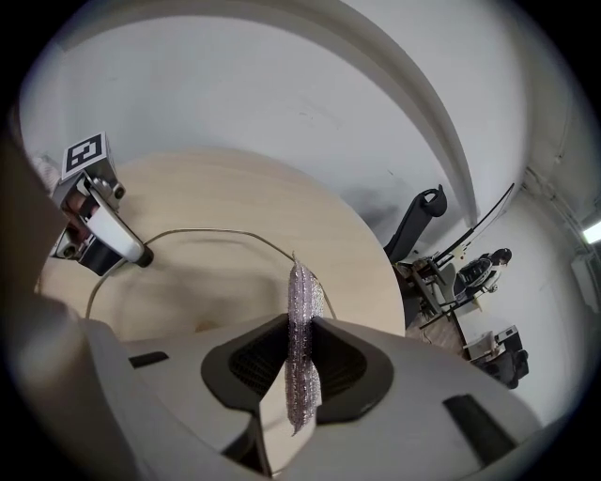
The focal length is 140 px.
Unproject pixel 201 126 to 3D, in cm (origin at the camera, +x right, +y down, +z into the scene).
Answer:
(-45.5, -52.8, 46.2)

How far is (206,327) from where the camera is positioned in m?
0.146

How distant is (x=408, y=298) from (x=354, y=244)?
0.513 meters

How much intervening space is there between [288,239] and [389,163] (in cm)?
92.1

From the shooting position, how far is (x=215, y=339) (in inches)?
2.28

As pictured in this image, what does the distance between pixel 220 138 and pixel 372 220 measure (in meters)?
1.246

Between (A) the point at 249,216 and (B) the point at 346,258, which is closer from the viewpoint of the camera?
(A) the point at 249,216

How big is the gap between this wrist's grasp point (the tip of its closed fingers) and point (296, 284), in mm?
21

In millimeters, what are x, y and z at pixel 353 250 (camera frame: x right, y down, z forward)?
(161, 27, 420)

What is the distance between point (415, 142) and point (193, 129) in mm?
1275

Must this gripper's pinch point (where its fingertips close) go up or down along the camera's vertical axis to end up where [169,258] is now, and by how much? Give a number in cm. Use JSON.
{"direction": "up", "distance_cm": 2.5}

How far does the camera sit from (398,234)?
720 mm

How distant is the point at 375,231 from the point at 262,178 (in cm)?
122.4

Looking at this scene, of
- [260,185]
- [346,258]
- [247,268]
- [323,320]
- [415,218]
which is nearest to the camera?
[323,320]

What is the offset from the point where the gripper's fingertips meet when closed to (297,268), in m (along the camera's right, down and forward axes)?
(0.004, -0.031, 0.010)

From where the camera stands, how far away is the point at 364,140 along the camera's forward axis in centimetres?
66.3

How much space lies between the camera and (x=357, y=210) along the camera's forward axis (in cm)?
106.9

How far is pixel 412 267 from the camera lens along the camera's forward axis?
2268 millimetres

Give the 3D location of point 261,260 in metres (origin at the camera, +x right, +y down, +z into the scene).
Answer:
(-0.075, 0.036, 0.262)

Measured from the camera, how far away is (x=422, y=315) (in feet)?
5.312

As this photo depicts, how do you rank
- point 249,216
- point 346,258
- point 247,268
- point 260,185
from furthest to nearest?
point 260,185 > point 346,258 > point 249,216 > point 247,268

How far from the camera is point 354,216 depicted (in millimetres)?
595

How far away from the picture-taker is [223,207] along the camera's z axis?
0.305 meters

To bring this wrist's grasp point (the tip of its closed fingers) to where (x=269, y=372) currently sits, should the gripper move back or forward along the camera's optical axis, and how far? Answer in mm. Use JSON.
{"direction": "back", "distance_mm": 33}

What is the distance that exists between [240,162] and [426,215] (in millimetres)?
1167

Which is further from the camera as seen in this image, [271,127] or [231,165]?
[271,127]

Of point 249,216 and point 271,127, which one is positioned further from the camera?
point 271,127
